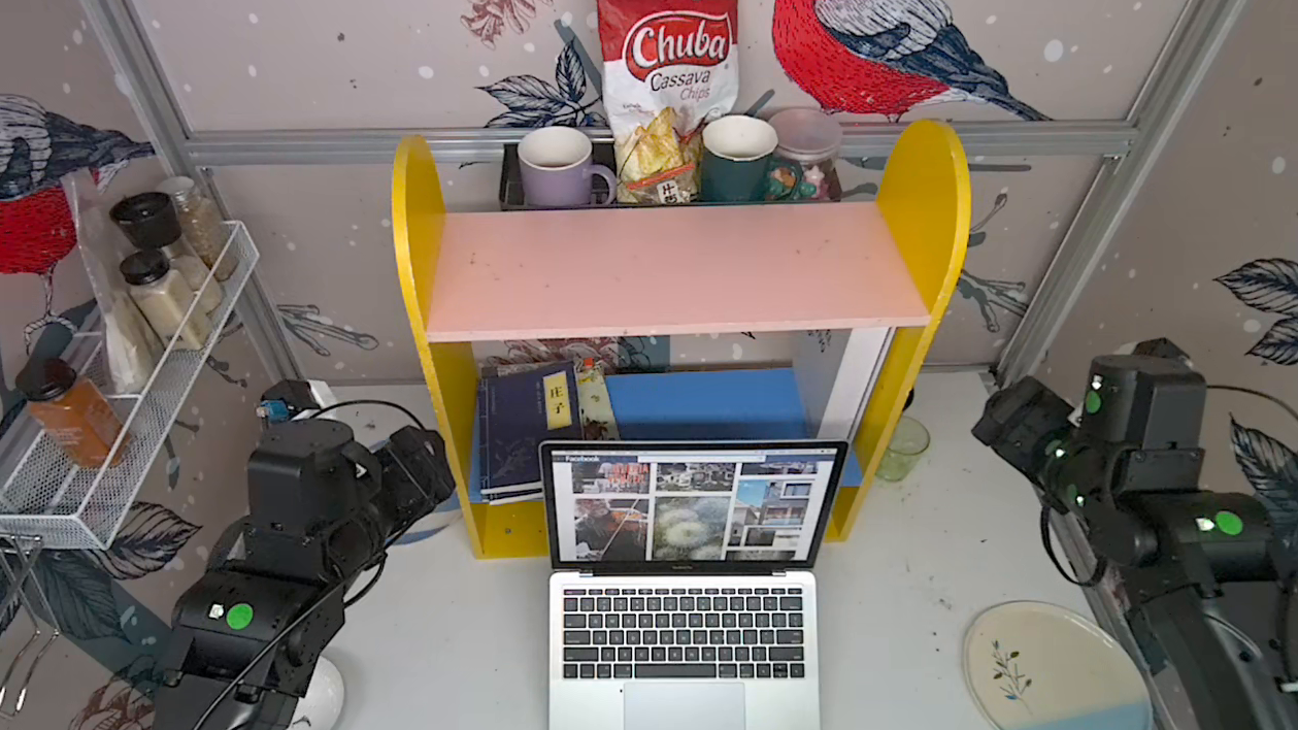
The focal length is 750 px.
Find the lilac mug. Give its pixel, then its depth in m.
(557, 169), 0.824 m
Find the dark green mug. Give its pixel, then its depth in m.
(735, 158), 0.809 m
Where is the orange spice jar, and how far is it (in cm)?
(67, 407), 66.3 cm
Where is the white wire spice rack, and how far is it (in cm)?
(64, 484), 71.1 cm
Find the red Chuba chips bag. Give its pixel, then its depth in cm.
(667, 41), 79.4 cm
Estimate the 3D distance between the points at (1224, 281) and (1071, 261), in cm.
25.8
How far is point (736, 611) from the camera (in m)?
0.855
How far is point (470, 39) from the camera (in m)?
0.884
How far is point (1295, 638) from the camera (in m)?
0.427
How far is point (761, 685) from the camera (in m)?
0.841
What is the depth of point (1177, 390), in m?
0.485
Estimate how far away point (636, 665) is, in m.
0.842
